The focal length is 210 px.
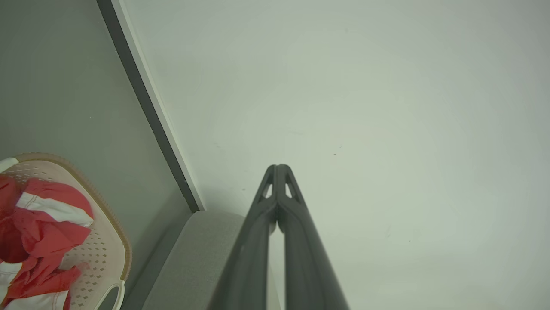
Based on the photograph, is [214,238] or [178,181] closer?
[214,238]

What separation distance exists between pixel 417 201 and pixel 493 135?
1.024 feet

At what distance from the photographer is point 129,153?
58.1cm

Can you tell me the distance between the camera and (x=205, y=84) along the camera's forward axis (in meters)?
0.577

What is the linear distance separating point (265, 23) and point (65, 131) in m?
0.509

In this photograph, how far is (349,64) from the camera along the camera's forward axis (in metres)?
0.537

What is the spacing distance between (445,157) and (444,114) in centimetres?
15.8

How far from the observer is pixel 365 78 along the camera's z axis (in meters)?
0.553

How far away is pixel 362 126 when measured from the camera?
24.63 inches

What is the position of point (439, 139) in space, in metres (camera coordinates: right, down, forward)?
(0.507, -0.076, 0.634)

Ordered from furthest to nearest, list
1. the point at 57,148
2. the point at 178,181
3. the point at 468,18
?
the point at 178,181, the point at 468,18, the point at 57,148

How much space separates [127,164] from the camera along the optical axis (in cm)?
57.2

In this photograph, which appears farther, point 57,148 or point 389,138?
point 389,138

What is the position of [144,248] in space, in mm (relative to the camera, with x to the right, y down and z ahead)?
(-408, 259, 613)

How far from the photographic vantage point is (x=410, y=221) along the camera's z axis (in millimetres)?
829

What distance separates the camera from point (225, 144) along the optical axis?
26.66 inches

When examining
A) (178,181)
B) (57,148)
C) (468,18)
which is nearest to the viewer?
(57,148)

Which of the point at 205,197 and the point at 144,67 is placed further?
the point at 205,197

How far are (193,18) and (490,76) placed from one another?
31.23 inches

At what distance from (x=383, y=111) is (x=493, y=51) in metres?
0.300

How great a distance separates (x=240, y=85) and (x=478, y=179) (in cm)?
86.2

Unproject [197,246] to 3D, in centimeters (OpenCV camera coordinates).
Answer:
(-24.0, 24.8, 60.7)

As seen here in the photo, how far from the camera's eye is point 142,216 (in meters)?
0.621
